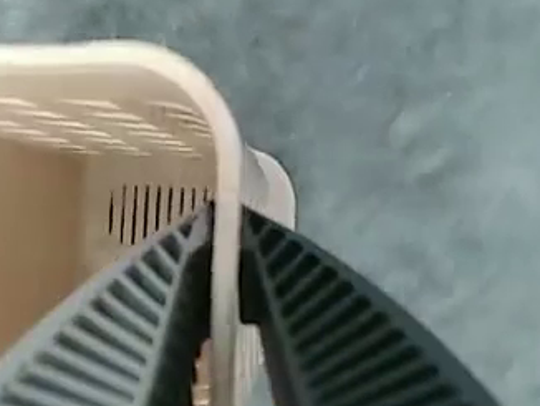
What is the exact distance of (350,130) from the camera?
27.3 centimetres

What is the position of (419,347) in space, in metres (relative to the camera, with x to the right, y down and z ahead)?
(0.019, 0.018, 0.097)

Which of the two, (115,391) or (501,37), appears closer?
(115,391)

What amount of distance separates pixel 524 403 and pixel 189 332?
19.0 centimetres

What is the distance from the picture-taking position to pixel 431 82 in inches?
10.71

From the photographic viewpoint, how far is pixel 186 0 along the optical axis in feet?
0.914

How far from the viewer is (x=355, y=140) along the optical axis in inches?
10.74

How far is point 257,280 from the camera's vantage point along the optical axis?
11.5 centimetres

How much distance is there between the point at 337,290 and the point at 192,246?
25mm

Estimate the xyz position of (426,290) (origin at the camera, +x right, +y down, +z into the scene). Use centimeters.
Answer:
(5.6, 3.1, 26.9)

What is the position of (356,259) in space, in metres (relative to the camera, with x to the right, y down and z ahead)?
(0.031, 0.020, 0.271)

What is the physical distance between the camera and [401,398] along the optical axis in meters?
0.090

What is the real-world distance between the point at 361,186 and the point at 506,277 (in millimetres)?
61

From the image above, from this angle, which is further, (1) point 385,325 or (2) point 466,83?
(2) point 466,83

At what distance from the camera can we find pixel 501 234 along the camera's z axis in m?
0.269

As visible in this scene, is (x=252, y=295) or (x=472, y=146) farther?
(x=472, y=146)

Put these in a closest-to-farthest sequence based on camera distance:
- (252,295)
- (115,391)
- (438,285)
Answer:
(115,391) → (252,295) → (438,285)

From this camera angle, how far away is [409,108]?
0.893 ft

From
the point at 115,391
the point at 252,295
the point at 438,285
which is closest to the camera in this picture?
the point at 115,391

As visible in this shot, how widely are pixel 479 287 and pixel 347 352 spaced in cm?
18.3

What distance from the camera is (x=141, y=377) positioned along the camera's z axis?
9.5 centimetres

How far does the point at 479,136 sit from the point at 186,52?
11.3 centimetres

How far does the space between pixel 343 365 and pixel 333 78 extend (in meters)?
0.191
